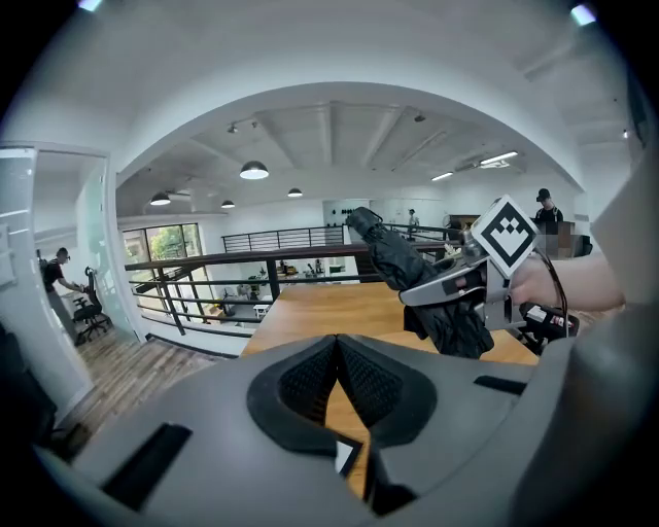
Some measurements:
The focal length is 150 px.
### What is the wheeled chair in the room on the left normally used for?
It is normally used for sitting on, usually at a desk.

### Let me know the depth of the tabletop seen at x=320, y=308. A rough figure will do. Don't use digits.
Seventy-four centimetres.

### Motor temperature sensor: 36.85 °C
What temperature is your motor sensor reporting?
36.85 °C

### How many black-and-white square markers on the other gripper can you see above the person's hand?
Just one

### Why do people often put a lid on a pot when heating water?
The lid keeps heat in, so the water boils sooner.

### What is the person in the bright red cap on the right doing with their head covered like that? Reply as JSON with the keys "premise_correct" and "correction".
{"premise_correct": false, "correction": "The cap worn by the person on the right is black, not bright red."}

